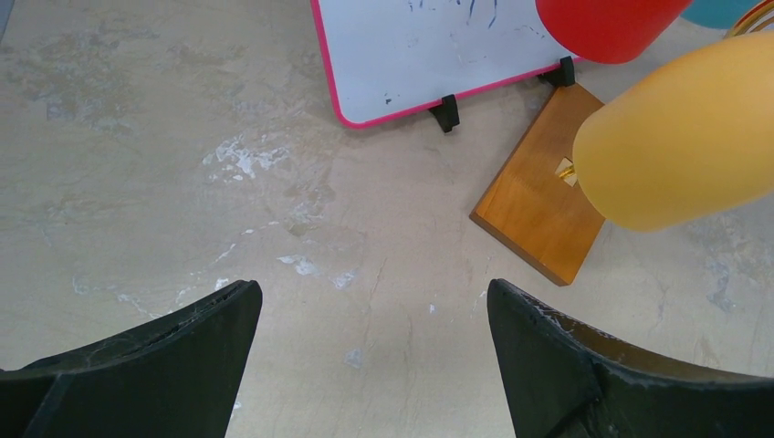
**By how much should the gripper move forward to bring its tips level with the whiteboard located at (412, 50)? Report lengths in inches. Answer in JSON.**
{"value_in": 11}

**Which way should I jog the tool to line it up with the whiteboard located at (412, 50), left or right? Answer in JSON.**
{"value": "right"}

